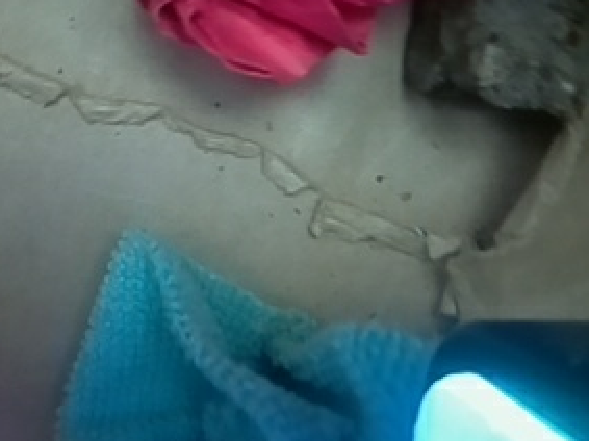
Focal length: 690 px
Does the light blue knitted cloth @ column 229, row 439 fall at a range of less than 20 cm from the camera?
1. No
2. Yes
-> 2
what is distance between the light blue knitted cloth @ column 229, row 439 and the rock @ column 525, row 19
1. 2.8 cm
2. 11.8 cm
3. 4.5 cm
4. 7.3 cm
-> 4
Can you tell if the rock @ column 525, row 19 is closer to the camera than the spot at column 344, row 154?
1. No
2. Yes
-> 2
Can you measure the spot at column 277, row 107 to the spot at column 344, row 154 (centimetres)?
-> 1.5 cm
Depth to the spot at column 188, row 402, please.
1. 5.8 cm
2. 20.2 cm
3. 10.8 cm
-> 3
